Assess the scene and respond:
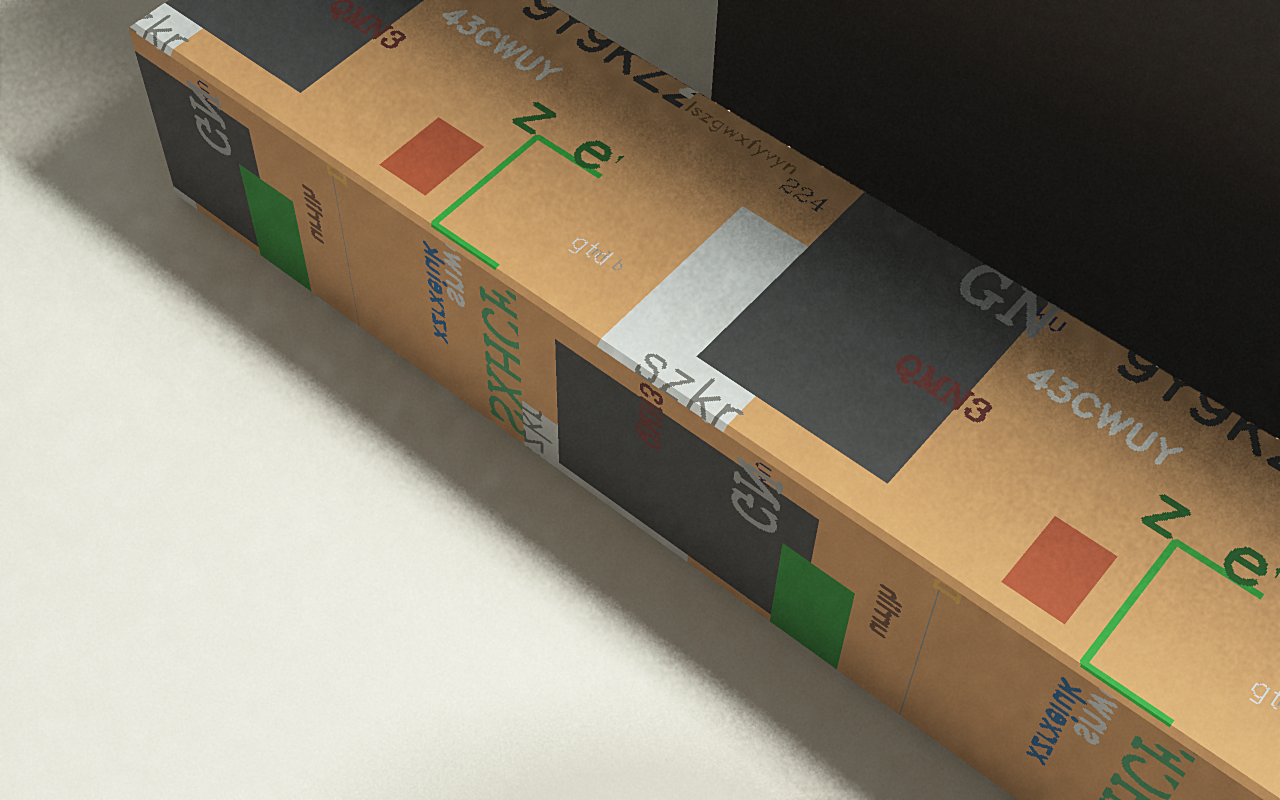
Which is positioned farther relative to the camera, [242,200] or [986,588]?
[242,200]

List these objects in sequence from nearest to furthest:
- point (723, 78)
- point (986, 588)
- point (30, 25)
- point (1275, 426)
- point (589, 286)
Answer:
point (986, 588), point (589, 286), point (1275, 426), point (723, 78), point (30, 25)

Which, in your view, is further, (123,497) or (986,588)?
(123,497)

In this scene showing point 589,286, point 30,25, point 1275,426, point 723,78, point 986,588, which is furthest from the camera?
point 30,25

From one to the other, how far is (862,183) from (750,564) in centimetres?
6.7

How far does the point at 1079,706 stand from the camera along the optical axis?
0.203m

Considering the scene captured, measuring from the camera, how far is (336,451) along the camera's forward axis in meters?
0.256

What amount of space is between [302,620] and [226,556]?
0.015 metres

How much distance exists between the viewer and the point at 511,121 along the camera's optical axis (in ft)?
0.801

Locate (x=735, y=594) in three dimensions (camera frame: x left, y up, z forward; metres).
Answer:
(-0.013, -0.026, 0.243)

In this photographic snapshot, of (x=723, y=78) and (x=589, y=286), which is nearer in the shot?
(x=589, y=286)

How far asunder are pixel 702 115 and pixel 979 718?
88 millimetres

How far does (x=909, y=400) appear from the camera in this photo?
218 millimetres

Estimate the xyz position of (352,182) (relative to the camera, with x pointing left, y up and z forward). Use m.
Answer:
(0.038, 0.029, 0.239)

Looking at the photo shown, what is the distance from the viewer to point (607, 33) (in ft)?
1.007

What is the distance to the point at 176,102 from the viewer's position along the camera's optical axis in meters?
0.260

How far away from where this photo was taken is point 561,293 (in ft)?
0.745

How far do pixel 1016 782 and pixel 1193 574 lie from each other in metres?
0.037

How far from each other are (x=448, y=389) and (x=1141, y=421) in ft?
0.326

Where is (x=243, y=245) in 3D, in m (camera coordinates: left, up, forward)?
(0.061, 0.024, 0.278)

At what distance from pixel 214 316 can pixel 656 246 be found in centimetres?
7.7

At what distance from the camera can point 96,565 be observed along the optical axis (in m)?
0.245

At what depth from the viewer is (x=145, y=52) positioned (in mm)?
256
